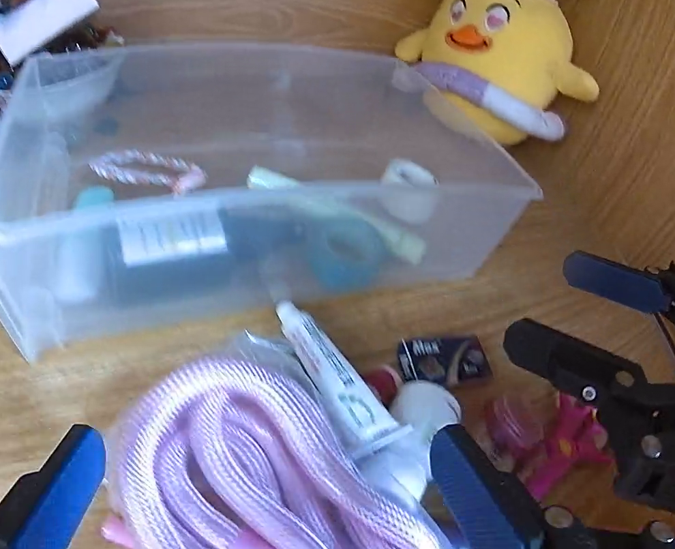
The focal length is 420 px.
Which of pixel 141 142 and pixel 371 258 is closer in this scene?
pixel 371 258

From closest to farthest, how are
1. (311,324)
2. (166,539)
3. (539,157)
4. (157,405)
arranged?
(166,539), (157,405), (311,324), (539,157)

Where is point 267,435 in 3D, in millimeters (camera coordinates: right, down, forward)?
(-22, 52, 126)

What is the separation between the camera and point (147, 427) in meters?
0.116

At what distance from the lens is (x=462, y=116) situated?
0.246 m

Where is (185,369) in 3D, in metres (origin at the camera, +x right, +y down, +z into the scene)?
(-0.050, 0.031, 0.129)

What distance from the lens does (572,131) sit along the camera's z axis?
1.252 feet

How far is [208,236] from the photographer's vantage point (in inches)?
5.53

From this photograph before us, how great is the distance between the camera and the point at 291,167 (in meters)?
0.281

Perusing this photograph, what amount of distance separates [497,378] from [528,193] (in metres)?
0.099

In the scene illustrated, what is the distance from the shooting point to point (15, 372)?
0.450ft

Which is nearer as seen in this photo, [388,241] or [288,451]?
[288,451]

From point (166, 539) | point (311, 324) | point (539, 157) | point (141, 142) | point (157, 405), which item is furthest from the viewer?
point (539, 157)

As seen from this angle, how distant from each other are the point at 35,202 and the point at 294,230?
142 millimetres

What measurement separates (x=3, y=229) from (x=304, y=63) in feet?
0.740

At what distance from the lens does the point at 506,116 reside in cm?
31.3

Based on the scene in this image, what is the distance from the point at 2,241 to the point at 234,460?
0.100m

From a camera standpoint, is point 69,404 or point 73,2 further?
point 73,2

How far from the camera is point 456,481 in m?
0.090

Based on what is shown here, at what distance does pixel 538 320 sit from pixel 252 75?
0.809 ft

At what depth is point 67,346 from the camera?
15.4 cm

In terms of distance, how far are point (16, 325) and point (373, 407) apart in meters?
0.141

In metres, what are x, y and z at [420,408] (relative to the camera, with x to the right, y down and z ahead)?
(0.033, 0.050, 0.153)
